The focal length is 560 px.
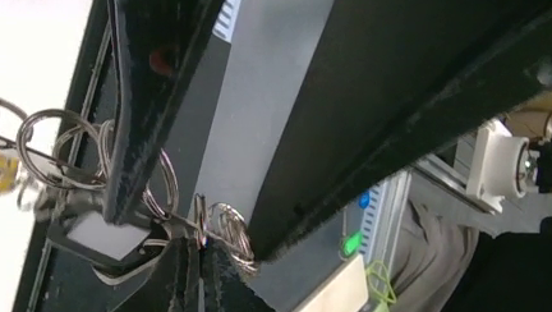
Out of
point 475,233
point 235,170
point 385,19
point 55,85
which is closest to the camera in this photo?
point 385,19

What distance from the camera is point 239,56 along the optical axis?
1.888 ft

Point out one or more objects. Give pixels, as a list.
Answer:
- rings [42, 142]

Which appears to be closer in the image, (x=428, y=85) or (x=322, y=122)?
(x=428, y=85)

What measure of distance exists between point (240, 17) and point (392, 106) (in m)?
0.497

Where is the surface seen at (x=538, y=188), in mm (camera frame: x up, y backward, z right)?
(-62, -1088, 481)

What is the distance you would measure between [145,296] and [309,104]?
0.057 m

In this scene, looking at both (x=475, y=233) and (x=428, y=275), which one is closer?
(x=428, y=275)

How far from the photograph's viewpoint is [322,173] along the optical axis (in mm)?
114

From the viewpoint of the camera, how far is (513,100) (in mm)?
92

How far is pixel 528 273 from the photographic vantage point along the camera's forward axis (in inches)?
42.12

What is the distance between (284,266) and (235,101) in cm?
21.5

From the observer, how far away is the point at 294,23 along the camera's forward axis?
643mm

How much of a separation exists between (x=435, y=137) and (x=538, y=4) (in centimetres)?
2.9

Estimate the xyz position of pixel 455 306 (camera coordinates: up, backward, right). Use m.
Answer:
(-0.292, -1.111, 0.344)

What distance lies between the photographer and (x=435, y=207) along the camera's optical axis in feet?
3.347

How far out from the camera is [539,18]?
7.8 cm

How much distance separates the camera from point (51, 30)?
0.405m
